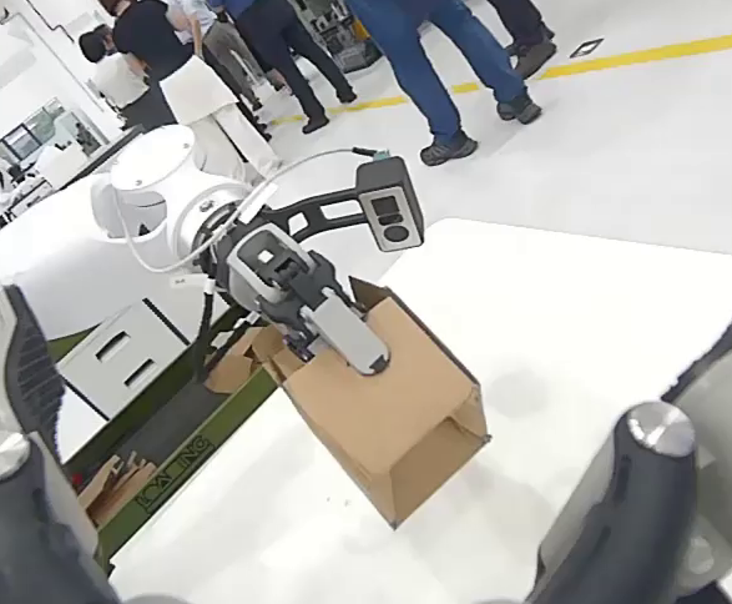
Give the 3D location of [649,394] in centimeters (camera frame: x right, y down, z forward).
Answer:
(20.1, 6.7, 43.2)

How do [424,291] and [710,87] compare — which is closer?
[424,291]

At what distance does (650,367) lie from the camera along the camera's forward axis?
1.466ft

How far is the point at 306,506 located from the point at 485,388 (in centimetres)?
19.8

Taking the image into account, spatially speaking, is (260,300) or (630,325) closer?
(260,300)

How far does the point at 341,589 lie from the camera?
1.566 ft

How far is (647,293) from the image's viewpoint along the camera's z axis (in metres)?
0.494

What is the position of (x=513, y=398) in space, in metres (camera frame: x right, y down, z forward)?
(0.119, 0.081, 0.504)

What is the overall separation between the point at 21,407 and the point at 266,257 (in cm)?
27.5

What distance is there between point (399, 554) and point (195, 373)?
0.935 metres

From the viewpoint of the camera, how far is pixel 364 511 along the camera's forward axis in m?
0.517

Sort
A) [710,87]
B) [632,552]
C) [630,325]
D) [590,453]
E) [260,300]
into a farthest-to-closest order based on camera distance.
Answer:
1. [710,87]
2. [630,325]
3. [590,453]
4. [260,300]
5. [632,552]

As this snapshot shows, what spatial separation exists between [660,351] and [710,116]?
1.328 m

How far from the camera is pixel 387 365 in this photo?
0.335 m

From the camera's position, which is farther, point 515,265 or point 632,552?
point 515,265

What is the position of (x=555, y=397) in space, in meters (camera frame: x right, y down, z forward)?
(0.148, 0.076, 0.481)

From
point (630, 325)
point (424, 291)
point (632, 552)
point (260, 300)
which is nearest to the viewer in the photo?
point (632, 552)

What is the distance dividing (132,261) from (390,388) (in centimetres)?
23.3

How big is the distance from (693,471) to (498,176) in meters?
1.926

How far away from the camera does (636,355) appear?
0.460 metres

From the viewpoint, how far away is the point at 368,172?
0.406 m

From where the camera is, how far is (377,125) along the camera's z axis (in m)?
2.906

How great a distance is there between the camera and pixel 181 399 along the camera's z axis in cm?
127.5
